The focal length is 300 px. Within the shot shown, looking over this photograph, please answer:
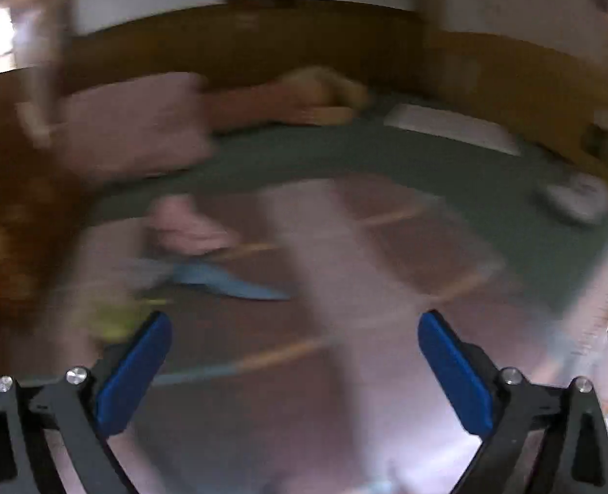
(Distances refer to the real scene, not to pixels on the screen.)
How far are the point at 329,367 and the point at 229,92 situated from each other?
39.85 inches

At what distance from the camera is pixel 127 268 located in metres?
0.46

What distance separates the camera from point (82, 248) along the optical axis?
49.6cm

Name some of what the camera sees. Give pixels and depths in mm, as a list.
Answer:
- green sheet [354,159]: 780 mm
- pink blanket [354,403]: 299 mm

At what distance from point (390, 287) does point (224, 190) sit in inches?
16.96

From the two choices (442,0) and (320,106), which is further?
(442,0)

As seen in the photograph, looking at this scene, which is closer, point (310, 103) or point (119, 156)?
point (119, 156)

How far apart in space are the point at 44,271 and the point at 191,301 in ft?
1.01

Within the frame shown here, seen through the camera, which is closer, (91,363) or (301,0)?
(91,363)

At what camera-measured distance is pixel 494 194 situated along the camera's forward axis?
2.122ft

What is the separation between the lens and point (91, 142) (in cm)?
65.5

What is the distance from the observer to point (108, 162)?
2.209 ft

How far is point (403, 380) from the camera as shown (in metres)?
0.32

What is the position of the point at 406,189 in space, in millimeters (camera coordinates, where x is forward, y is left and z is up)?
(647, -235, 130)

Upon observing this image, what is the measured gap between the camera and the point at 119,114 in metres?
0.72

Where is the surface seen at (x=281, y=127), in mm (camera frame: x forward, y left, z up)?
(1005, 80, 424)

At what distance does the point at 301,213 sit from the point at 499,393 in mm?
532

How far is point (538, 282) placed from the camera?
41.4 centimetres
